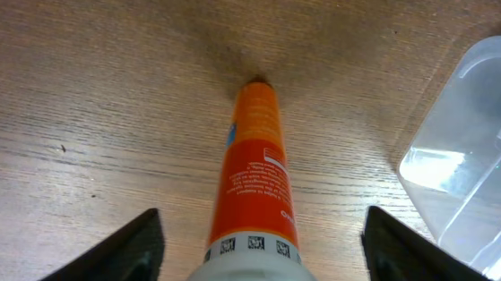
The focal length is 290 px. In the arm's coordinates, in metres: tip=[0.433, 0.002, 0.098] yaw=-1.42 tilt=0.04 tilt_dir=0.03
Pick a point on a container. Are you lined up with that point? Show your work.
Container: pixel (475, 167)
Going straight down, the gripper lands at: (264, 106)
Error right in the image ≈ 0.160 m
Error up in the image ≈ -0.049 m
Image right, in the arm's axes = (cos(yaw), sin(yaw)) = (cos(-1.42), sin(-1.42)) = (0.150, -0.989)
Image up, in the arm's axes = (-sin(yaw), cos(yaw)) = (0.989, 0.150)
Move = error right × image right + error up × image up = 0.160 × (0.150, -0.989) + (-0.049) × (0.989, 0.150) = (-0.024, -0.166) m
Target = tip + move = (0.433, 0.002) + (-0.024, -0.166) = (0.409, -0.164) m
Distance to move = √((-0.024)² + (-0.166)²) = 0.168 m
Lined up (within 0.02 m)? 0.168 ≥ 0.02, so no
